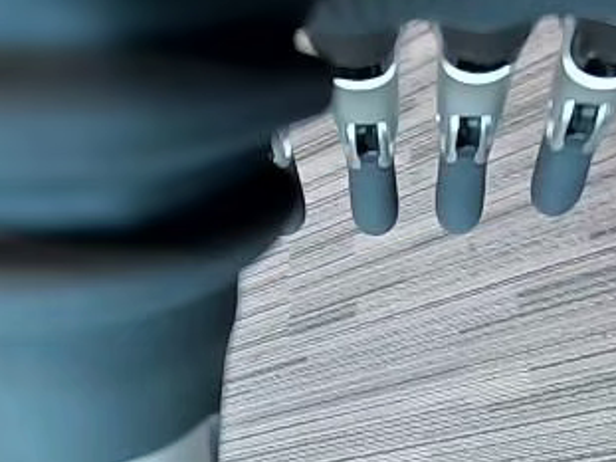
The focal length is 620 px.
Which is farther from the spot the photo was taken from, point [512, 296] or point [153, 96]?
[a] point [153, 96]
[b] point [512, 296]
b
Point [603, 219] vs point [76, 318]: how much deeper into the scene is the first?
[a] 63.9 cm
[b] 95.9 cm
a
What is the direct line distance between point [512, 296] and point [603, 219]?
[a] 8.1 cm
[b] 12.7 cm
b
How distant is point [76, 318] from point [486, 292]?
[a] 38.8 cm
[b] 71.9 cm
[c] 20.9 cm
b
Farther one, point [462, 70] or point [486, 292]?
[a] point [462, 70]
[b] point [486, 292]
b
Checking: how far is point [583, 96] from my camera right now?
[a] 19.5 cm
[b] 13.7 cm
[c] 39.7 cm
[d] 27.8 cm
b
